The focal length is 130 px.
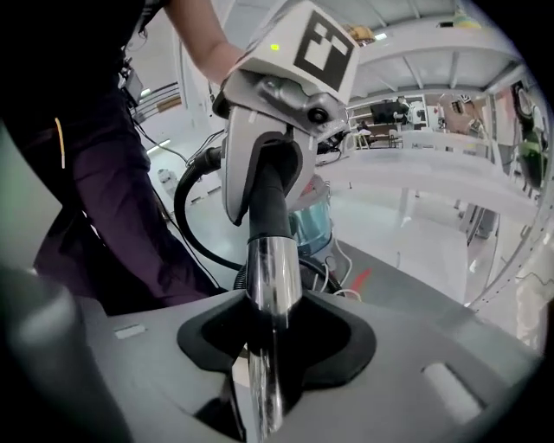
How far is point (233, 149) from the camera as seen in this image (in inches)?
3.58

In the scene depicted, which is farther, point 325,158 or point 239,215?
point 325,158

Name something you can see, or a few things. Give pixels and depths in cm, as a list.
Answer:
- chrome tube [272,278]: 9.0 cm

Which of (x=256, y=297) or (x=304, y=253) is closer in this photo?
(x=256, y=297)

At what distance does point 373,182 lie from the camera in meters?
0.392

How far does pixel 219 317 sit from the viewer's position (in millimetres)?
63

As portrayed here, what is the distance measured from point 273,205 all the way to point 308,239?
15.33 inches

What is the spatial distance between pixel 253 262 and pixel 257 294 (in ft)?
0.079

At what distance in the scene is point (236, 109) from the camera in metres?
0.076

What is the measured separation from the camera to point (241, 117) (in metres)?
0.081

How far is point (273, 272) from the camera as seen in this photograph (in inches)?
3.60

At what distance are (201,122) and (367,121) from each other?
5447 millimetres

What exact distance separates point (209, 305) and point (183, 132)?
4.363 meters

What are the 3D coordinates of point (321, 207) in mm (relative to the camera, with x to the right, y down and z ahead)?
(155, -59, 443)

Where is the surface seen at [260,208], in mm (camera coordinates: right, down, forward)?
(-14, -14, 112)

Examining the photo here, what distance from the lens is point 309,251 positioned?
1.650 feet

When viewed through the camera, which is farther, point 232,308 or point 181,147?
point 181,147

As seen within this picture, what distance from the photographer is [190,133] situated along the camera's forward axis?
2731mm
